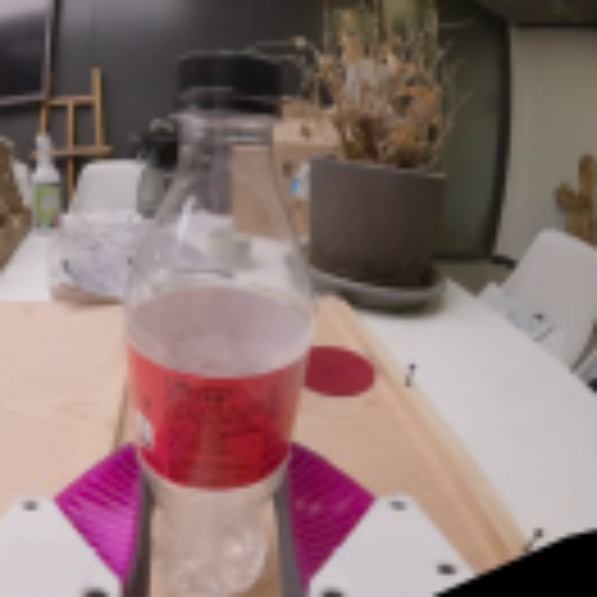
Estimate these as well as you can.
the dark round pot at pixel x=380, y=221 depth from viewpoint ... 539 millimetres
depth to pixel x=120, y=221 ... 840 millimetres
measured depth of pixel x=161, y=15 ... 1923 millimetres
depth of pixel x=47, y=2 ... 1548 millimetres
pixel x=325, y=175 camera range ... 555 millimetres
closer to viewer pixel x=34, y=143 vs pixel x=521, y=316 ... pixel x=521, y=316
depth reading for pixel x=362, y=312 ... 562 millimetres
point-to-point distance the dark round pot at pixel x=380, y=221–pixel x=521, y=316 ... 1003 millimetres
